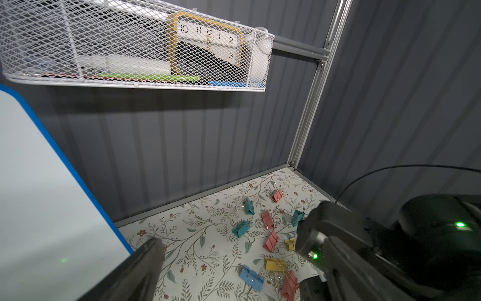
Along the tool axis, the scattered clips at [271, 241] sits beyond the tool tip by 24 cm.
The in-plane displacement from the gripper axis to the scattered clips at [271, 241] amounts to 8 cm right and 32 cm down.
